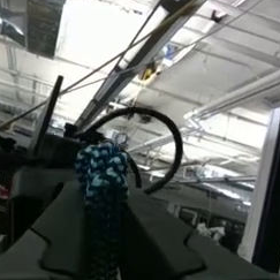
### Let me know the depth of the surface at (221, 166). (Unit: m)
5.115 m

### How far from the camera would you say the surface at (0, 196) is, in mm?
1303 mm

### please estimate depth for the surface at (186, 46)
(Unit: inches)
129.3 in

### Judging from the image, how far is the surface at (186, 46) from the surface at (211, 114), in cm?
116.9 cm

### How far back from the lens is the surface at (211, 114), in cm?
426.4 cm

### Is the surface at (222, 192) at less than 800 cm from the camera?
Yep

